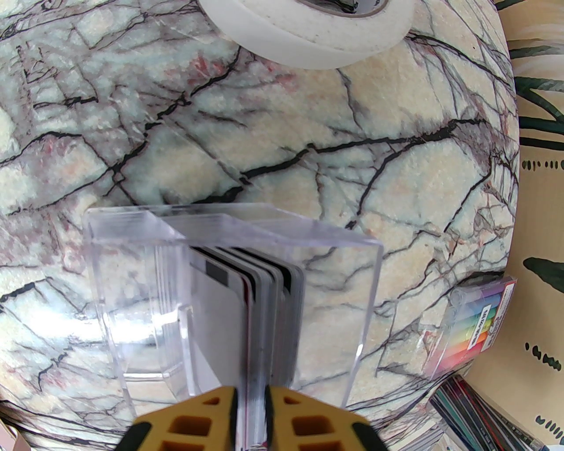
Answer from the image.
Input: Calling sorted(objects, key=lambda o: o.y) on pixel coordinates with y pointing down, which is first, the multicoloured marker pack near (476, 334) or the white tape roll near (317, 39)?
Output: the white tape roll
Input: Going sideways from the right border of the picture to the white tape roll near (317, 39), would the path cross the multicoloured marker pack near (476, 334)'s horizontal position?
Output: yes
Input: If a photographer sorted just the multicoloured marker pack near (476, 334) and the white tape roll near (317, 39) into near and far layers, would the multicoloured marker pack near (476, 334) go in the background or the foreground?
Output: the background
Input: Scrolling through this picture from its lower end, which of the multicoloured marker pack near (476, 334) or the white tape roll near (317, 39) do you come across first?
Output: the multicoloured marker pack
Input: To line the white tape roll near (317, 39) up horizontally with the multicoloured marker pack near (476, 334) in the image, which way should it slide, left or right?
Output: right
